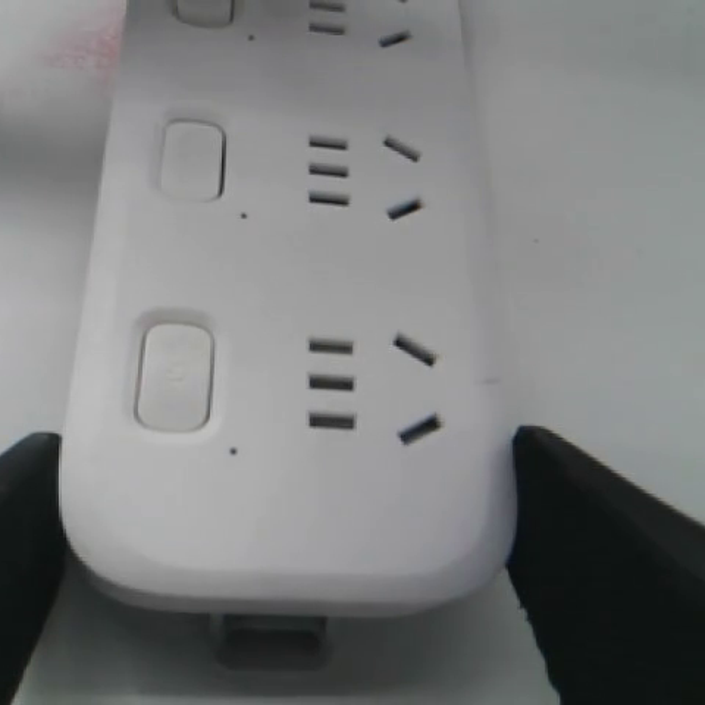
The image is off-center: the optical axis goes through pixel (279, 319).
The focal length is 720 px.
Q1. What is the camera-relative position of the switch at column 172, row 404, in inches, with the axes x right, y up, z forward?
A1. (-0.6, -0.5, 4.1)

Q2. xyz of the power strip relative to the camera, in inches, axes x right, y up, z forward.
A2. (0.1, -0.6, 4.0)

